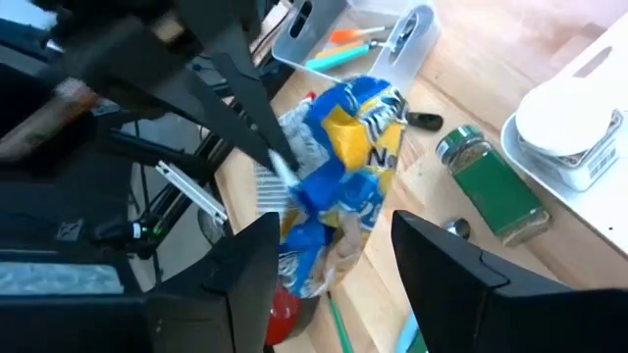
Splitting the image down the middle, would the left piece hold less or more of the green spice jar than the right piece?
(A) more
(B) less
(B) less
Panning which way, right or left, would be a mistake if you want the white lid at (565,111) centred in the shot?
(A) left
(B) right
(A) left
Which sideways direction, left or right, would bring the gripper nearer to the green spice jar as the camera sees it?
(A) right
(B) left
(A) right
If a loop walks image rows from top to bottom, which of the green spice jar or the white lid does it hit first?
(A) the white lid
(B) the green spice jar
(A) the white lid
